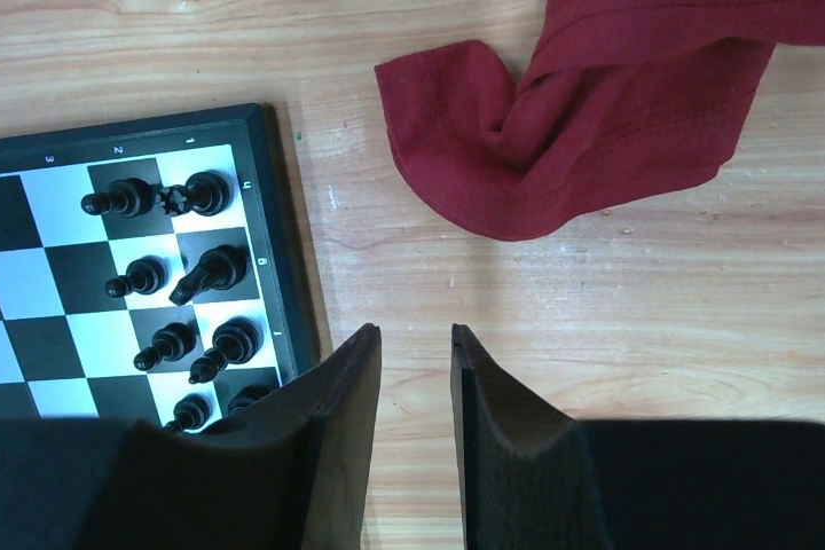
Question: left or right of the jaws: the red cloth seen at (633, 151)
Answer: Right.

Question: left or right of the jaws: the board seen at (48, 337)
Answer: Left.

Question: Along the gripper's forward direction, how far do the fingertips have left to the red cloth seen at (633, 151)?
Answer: 74 millimeters.

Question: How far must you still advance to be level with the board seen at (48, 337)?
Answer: 41 millimeters.

